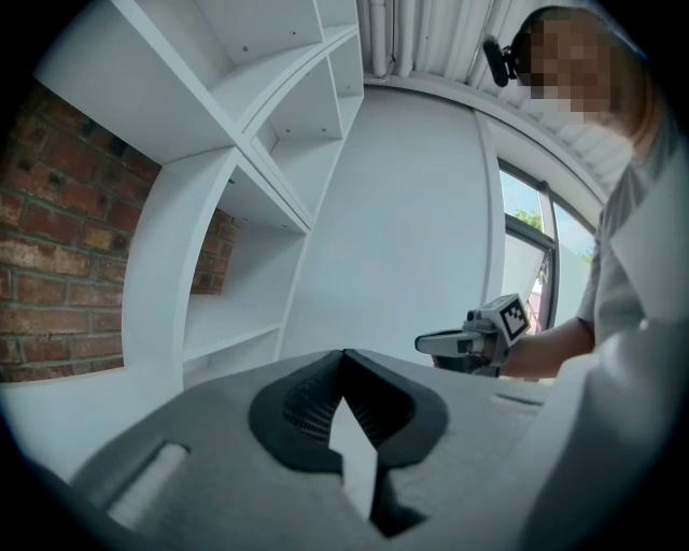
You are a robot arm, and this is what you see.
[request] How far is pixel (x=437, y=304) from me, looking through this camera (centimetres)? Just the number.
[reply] 65.4
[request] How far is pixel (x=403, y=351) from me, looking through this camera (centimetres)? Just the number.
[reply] 64.8
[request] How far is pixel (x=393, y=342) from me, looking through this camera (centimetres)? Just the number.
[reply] 65.8
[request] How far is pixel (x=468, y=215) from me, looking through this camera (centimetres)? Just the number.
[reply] 68.0
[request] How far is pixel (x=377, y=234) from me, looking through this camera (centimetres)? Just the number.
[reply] 72.0
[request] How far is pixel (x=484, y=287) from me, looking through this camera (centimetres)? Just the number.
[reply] 63.4
